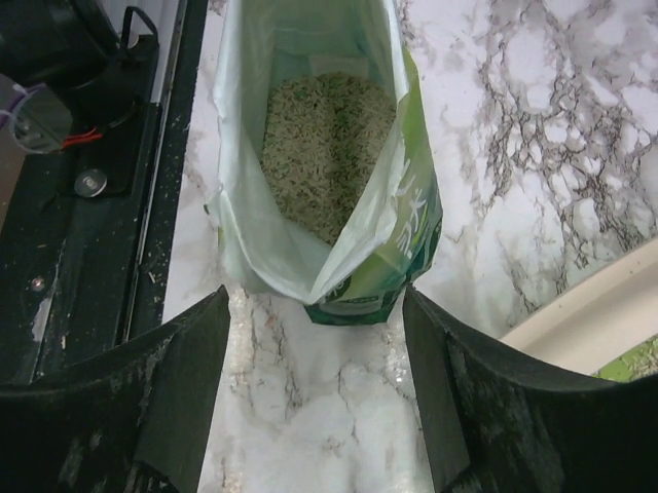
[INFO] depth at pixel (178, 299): 34.0 cm
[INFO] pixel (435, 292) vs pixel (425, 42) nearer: pixel (435, 292)
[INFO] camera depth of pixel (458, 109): 40.0 cm
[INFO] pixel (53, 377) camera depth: 7.6 cm
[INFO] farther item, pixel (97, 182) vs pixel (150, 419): pixel (97, 182)
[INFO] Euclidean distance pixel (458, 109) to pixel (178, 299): 31.9 cm
